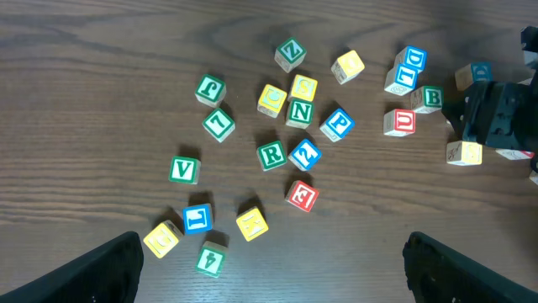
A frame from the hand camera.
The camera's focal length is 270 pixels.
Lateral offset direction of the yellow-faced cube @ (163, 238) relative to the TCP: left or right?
That's left.
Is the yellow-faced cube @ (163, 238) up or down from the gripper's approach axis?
The gripper should go down.
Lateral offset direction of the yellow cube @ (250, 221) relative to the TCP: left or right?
That's left.
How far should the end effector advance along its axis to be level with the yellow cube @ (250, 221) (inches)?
7.4in ahead.
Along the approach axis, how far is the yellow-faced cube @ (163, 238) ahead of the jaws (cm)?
I'd say 16.9cm.
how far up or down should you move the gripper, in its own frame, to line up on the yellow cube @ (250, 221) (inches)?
The gripper should go 5.9in down.
